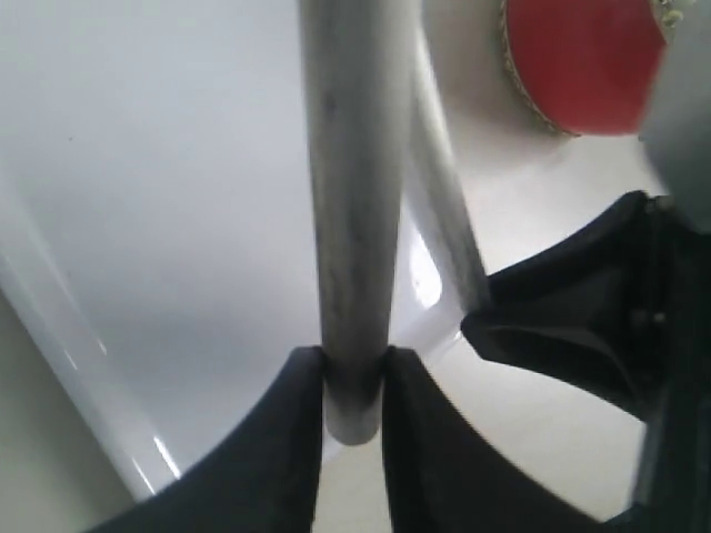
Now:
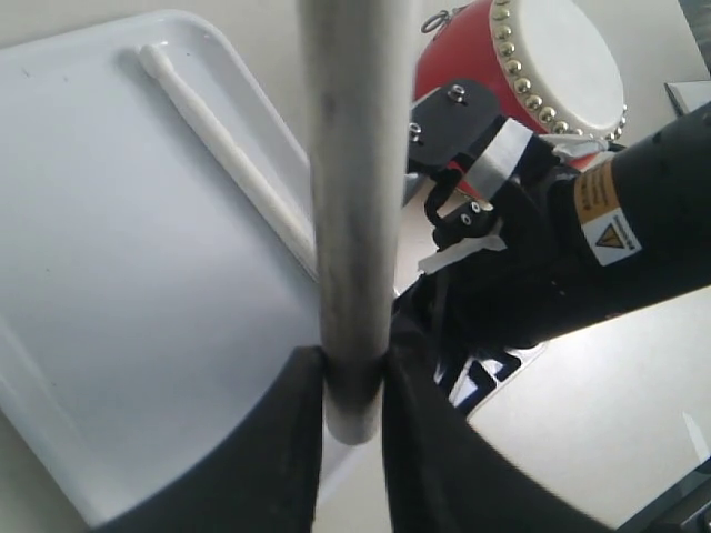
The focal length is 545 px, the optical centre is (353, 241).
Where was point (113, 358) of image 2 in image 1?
[136, 253]
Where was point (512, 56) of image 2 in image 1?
out of view
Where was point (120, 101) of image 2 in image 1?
out of view
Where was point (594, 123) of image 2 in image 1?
out of view
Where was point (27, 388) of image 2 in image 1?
[34, 273]
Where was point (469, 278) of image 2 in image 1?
moved
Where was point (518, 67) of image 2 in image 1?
out of view
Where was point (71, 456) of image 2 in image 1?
[79, 357]
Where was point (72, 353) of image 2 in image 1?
[90, 241]
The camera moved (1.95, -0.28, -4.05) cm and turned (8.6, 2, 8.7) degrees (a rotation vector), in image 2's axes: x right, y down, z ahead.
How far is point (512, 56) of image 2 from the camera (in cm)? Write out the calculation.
Same point in image 1: out of view, so can't triangulate
Estimated depth: about 31.9 cm
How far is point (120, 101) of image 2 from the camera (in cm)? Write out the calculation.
Same point in image 1: out of view, so can't triangulate
Estimated depth: about 29.0 cm
